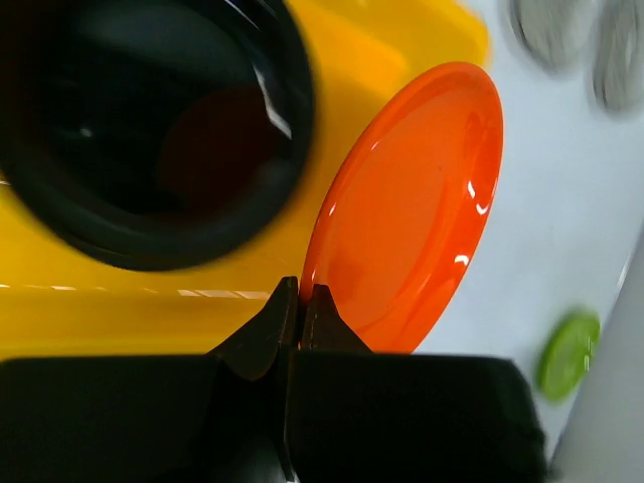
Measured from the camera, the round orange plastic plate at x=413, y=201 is 18.9 centimeters away.
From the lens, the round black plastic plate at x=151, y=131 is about 19.7 centimeters away.
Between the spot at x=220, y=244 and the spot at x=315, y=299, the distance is 10.1 centimeters.
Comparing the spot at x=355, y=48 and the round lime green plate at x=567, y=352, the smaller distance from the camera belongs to the spot at x=355, y=48.
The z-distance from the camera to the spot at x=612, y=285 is 65.2 centimeters.
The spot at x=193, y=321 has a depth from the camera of 24.7 centimeters.
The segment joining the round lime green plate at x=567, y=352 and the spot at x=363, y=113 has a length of 54.3 centimeters.
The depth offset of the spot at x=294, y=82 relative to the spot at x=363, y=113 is -6.8 centimeters.
